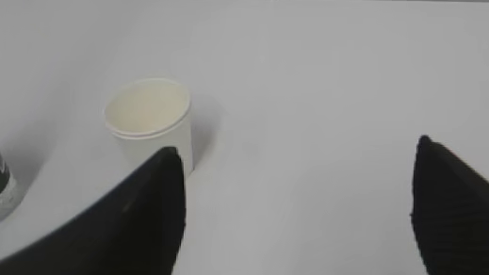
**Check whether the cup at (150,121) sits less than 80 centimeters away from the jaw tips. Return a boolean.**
True

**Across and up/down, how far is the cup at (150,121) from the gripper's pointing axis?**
Left: 13.7 centimeters; down: 14.8 centimeters

